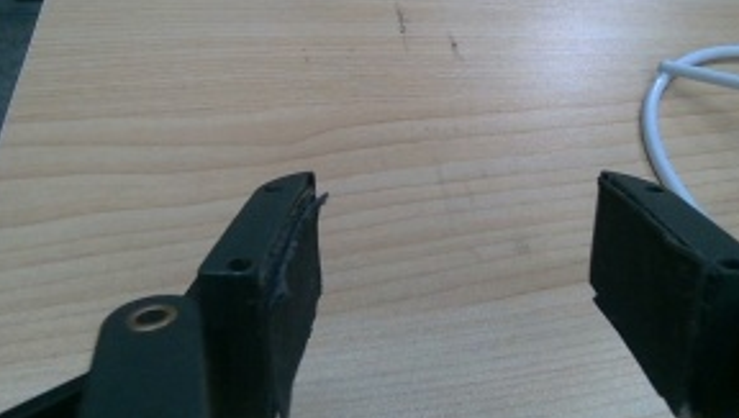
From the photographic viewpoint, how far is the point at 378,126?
0.683 feet

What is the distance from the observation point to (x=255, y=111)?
0.687 feet

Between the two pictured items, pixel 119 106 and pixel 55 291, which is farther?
pixel 119 106

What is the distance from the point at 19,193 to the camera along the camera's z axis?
0.183m

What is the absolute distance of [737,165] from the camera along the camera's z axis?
20.7 centimetres

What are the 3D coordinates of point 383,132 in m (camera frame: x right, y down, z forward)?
(0.005, -0.029, 0.207)

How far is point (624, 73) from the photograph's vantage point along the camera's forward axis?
0.235 m

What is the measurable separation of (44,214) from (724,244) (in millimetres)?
183

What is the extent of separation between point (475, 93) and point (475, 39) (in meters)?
0.035

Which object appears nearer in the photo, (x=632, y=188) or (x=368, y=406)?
(x=632, y=188)

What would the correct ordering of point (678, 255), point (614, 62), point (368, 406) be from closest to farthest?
point (678, 255) → point (368, 406) → point (614, 62)

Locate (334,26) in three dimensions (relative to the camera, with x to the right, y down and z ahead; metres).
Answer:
(-0.015, -0.080, 0.241)

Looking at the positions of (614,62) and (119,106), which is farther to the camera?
(614,62)

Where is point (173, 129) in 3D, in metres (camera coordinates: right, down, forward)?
(-0.070, -0.029, 0.202)

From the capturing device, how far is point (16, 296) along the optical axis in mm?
163

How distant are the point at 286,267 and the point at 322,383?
0.083 metres

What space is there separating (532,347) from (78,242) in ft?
0.458

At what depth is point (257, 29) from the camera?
0.237 m

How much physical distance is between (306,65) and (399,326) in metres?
0.117

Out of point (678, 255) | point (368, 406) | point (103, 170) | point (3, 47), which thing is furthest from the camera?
point (3, 47)

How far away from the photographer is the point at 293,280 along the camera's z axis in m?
0.084

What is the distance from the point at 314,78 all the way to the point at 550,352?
0.441ft

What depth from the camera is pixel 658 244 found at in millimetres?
79
